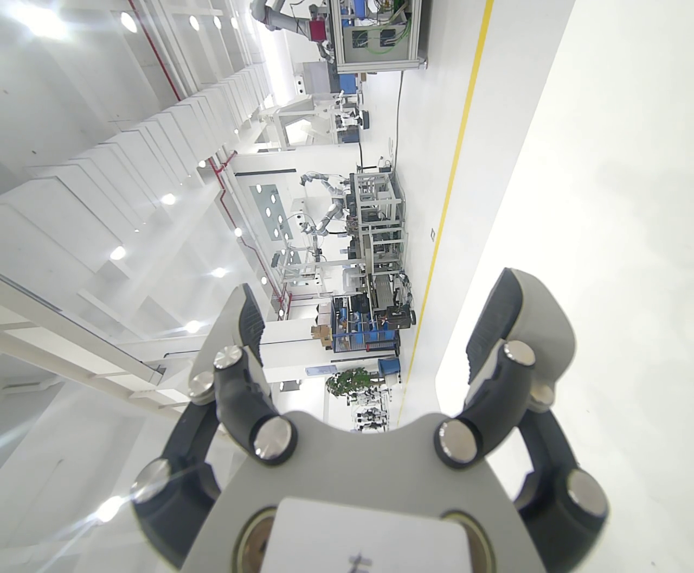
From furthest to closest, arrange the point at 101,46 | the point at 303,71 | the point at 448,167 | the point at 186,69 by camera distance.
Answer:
the point at 303,71
the point at 186,69
the point at 101,46
the point at 448,167

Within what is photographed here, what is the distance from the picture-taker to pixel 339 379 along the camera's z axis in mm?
5830

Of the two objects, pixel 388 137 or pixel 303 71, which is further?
pixel 303 71

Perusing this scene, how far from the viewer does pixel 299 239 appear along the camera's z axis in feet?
19.376

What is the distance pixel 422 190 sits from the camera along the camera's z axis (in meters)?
3.059

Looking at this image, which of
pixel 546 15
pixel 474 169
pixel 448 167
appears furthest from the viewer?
pixel 448 167

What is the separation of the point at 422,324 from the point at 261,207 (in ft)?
17.179

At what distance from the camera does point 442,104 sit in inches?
89.28

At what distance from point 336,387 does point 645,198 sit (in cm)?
642.0

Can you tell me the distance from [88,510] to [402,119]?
703.1cm

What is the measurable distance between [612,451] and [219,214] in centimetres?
644.6

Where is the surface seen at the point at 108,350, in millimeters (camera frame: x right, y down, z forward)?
(-3263, 1034, 3038)

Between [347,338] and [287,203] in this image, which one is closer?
[347,338]

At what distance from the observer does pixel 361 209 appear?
430.9 cm

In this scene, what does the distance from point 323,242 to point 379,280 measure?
147.7 cm

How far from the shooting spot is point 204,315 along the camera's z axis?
4.947 meters

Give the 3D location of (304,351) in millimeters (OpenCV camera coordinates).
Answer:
(-1513, 1991, 5722)

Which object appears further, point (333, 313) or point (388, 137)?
point (333, 313)

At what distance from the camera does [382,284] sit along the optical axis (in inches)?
188.66

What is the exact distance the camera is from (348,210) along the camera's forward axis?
14.324 feet

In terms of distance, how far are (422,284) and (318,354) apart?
3.464 meters

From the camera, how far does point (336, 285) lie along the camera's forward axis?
18.925ft

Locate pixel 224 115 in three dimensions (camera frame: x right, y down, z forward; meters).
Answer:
(-2.762, -2.927, 4.630)
